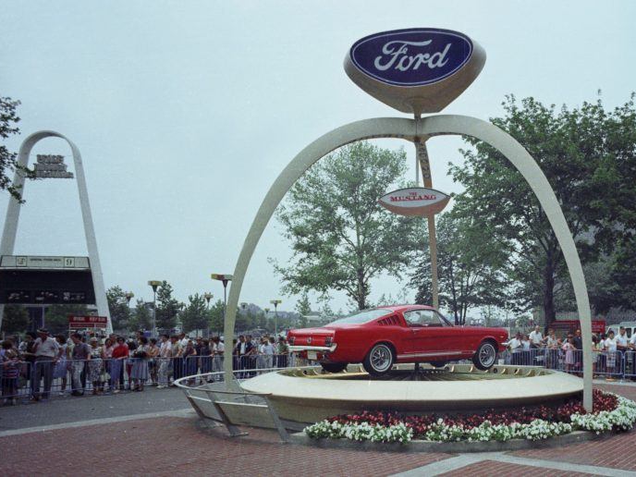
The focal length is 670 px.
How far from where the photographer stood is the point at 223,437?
11798 mm

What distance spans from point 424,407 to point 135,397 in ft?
34.1

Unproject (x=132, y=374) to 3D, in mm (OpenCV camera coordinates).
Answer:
(-5754, 4234, 20807)

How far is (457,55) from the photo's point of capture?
1312cm

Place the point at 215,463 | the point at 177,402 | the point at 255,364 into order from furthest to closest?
the point at 255,364, the point at 177,402, the point at 215,463

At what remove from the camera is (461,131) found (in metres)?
13.9

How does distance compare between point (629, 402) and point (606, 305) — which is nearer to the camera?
point (629, 402)

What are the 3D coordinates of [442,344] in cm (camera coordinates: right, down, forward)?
(261, 222, 1401)

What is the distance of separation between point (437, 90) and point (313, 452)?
7.50 meters

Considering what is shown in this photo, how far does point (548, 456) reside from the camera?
10.0 meters

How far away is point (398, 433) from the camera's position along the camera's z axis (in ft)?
34.7

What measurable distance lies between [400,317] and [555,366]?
14935 mm

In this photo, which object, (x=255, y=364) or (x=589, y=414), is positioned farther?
(x=255, y=364)

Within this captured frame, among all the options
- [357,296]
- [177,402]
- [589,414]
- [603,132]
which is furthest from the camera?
[357,296]

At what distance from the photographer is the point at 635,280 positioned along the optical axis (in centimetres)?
5176

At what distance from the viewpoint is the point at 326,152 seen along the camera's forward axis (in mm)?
14069

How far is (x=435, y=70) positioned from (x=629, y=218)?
23.1 m

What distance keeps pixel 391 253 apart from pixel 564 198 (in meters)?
10.3

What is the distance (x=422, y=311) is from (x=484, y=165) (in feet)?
77.4

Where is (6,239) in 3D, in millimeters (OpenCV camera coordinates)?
(-17366, 77, 37483)

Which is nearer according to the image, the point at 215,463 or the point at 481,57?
the point at 215,463

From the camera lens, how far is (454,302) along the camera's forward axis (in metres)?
50.2

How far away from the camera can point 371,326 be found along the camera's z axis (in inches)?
510
